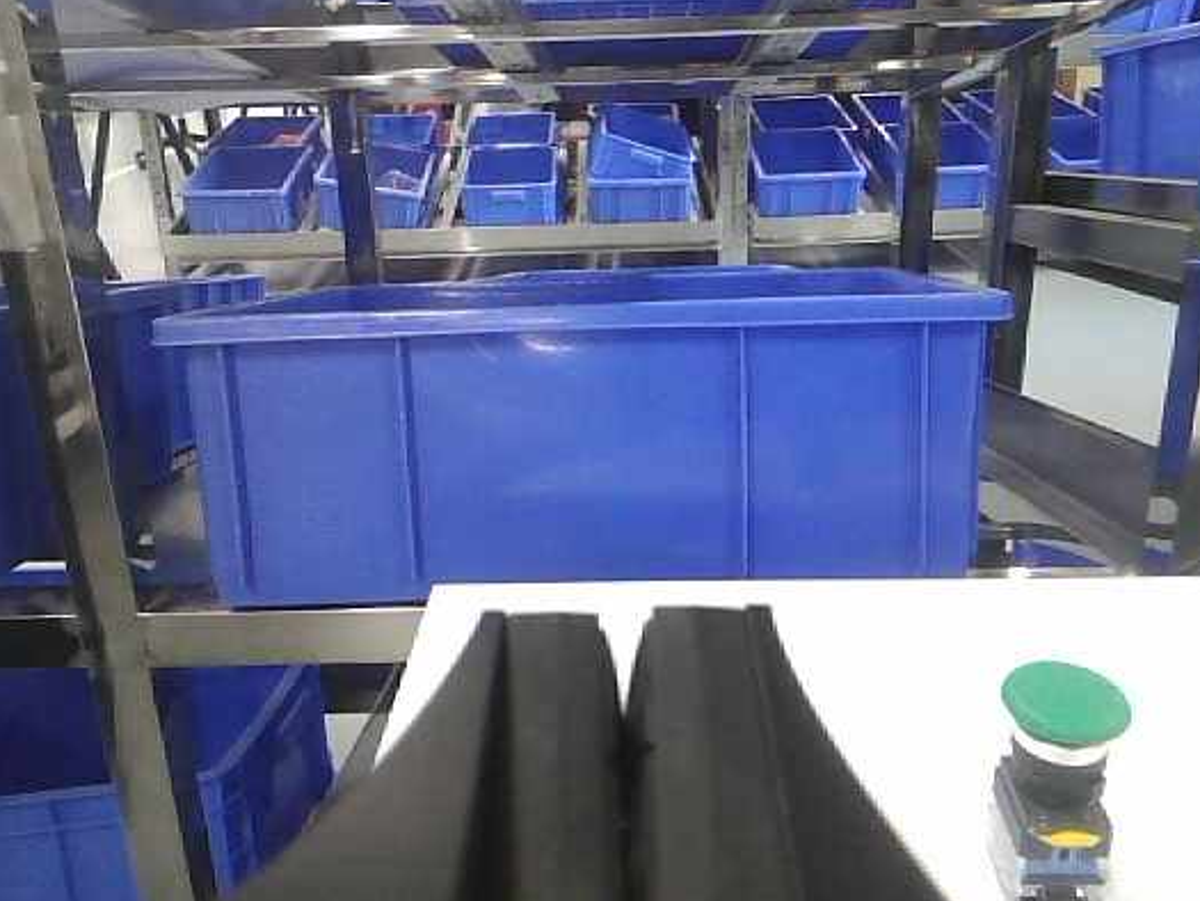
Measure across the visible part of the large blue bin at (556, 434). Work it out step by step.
Real size ≈ 43.9 cm
Edges: (200, 451), (981, 414)
Size in the image = √((981 - 200)² + (451 - 414)²) = 782 px
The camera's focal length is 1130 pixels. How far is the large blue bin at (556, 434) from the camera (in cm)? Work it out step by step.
Depth = focal length · real size / size in the image = 1130 · 43.9 / 782 = 63.4 cm
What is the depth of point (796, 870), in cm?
7.5
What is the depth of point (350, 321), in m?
0.60
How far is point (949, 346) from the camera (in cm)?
60.2
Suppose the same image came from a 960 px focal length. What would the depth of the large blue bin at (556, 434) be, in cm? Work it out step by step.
Depth = focal length · real size / size in the image = 960 · 43.9 / 782 = 53.9 cm
